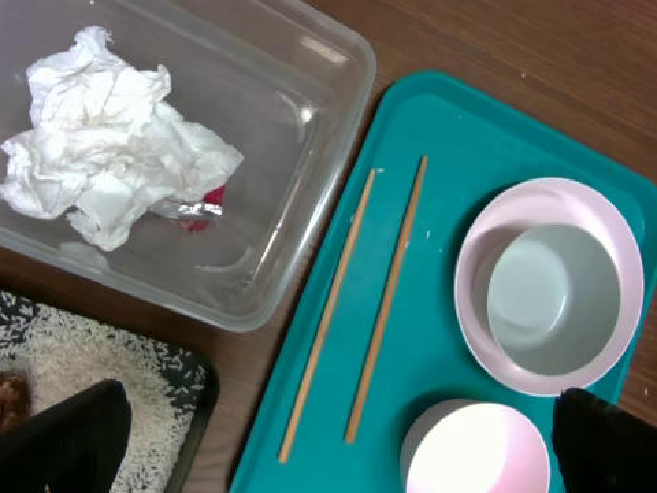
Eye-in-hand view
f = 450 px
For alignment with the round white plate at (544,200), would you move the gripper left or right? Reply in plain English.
To reach the round white plate at (544,200), the hand has to go right.
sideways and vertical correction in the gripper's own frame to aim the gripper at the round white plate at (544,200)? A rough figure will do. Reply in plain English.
The in-plane displacement from the gripper axis to the round white plate at (544,200) amounts to 175 mm to the right and 62 mm down.
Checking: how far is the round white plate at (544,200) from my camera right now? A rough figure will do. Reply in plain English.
Looking through the camera, the round white plate at (544,200) is about 389 mm away.
